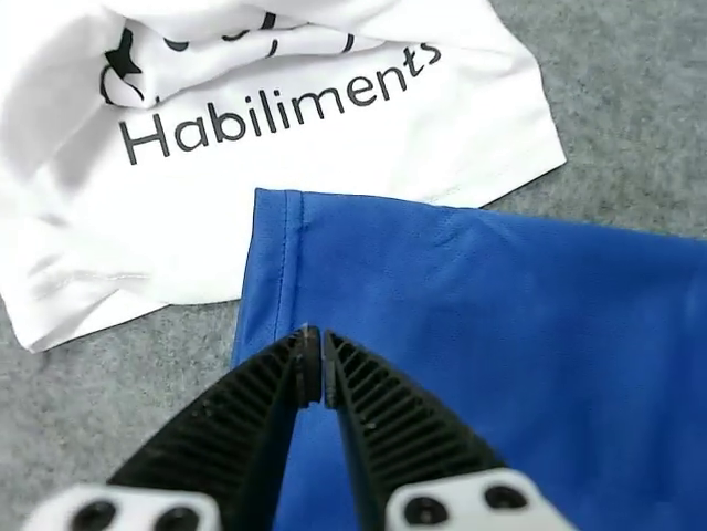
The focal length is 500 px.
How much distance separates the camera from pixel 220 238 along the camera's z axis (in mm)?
194

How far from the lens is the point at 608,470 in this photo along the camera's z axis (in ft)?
0.611

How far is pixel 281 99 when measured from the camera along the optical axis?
20.0cm

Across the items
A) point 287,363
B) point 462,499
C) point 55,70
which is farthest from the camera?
point 55,70

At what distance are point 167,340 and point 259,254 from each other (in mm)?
48

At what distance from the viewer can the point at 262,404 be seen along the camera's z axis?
0.328 feet

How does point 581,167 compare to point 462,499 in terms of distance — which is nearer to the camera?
point 462,499

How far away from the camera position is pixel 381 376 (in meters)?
0.109

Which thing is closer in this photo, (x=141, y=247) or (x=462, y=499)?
(x=462, y=499)

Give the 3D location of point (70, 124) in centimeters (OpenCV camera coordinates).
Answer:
(-10.2, -5.1, 19.0)

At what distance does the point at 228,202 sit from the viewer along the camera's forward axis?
196mm

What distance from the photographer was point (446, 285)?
0.635 ft

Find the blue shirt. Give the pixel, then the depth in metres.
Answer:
[498, 331], 0.192 metres

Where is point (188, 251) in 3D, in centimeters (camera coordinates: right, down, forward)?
(-5.9, -0.3, 19.3)

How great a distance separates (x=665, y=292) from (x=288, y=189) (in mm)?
151

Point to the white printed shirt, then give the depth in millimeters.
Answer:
(277,144), 198 millimeters

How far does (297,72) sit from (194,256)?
8.3 cm

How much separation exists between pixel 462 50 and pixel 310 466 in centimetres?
16.7

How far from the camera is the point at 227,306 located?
0.194 m
